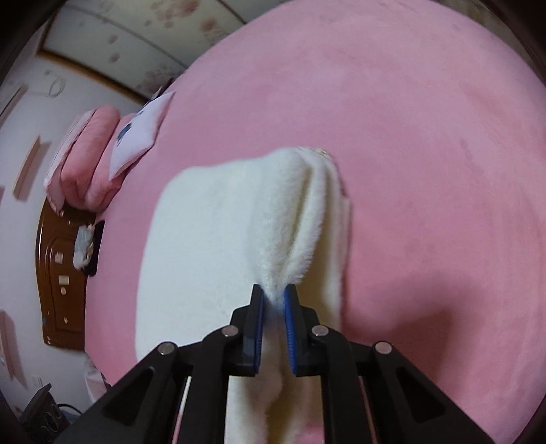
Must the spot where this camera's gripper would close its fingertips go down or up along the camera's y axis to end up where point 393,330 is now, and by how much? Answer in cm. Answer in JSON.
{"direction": "down", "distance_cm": 3.6}

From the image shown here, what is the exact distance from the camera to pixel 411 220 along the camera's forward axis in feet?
0.435

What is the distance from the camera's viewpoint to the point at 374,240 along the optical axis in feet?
0.486

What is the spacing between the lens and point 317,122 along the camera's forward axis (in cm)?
20.9

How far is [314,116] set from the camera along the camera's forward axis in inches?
8.43

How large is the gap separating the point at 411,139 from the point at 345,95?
102 millimetres

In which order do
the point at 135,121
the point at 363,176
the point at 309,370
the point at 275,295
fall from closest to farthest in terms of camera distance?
the point at 309,370
the point at 275,295
the point at 363,176
the point at 135,121

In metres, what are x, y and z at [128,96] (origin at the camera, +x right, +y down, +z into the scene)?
(-1.559, -1.466, 1.465)

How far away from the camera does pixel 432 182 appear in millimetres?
126

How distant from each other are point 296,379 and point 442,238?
13.7 centimetres

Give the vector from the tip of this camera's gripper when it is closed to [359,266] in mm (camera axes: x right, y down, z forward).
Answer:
(64, -12, 20)

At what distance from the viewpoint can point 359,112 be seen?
0.179 m

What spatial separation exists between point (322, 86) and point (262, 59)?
0.809 ft

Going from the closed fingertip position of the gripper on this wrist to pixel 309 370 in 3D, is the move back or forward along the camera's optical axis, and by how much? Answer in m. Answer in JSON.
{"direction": "back", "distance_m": 0.066}

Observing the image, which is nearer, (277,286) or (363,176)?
(277,286)

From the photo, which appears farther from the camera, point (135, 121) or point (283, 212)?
point (135, 121)

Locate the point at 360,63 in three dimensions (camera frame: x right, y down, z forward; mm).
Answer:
(113, -223, 189)

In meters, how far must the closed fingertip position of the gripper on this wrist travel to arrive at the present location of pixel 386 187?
0.118

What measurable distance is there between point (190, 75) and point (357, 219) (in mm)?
975

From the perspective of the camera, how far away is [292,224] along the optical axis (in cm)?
12.9

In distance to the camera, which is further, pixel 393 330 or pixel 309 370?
pixel 393 330

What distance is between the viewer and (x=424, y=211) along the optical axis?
12.7cm

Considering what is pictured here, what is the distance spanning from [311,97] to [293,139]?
7.1 centimetres

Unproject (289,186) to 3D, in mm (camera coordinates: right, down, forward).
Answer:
(10, -30, 132)

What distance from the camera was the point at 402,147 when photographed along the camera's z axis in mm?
146

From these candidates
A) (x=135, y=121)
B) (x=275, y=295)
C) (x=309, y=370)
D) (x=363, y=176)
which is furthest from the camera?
(x=135, y=121)
